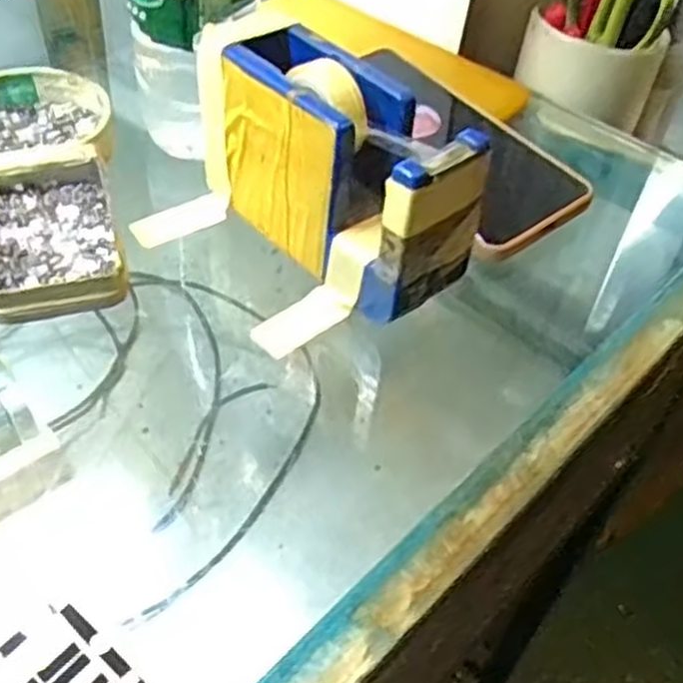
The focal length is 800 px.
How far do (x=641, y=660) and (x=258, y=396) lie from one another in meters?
0.78

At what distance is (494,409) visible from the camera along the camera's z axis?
54.4 cm

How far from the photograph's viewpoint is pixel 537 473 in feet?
1.00

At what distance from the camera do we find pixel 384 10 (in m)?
0.53

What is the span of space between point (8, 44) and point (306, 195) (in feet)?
1.80

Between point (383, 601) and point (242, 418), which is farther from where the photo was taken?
point (242, 418)

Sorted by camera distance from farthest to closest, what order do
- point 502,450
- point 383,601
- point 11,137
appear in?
point 11,137
point 502,450
point 383,601

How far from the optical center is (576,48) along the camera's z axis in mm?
475

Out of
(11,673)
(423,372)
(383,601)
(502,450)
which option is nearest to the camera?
(11,673)

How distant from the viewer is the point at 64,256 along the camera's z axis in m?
0.35

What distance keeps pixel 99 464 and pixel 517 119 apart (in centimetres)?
32.8

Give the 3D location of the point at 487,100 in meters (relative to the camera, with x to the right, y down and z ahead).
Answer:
(0.088, -0.145, 0.488)

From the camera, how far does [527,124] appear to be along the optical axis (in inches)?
19.19

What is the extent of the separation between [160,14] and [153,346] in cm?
24.9

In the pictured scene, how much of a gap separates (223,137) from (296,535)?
22.8 cm

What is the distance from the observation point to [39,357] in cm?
54.1

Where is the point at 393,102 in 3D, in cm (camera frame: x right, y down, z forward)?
(2.1, -9.6, 32.6)

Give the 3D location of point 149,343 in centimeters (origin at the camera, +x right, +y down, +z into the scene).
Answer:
(-13.4, 0.2, 55.4)

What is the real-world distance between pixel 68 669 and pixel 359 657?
9.0 centimetres

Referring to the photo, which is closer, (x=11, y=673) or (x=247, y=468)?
(x=11, y=673)

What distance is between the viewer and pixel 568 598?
3.460 ft

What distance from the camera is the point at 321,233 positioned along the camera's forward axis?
0.34 metres

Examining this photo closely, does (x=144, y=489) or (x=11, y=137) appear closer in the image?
(x=11, y=137)
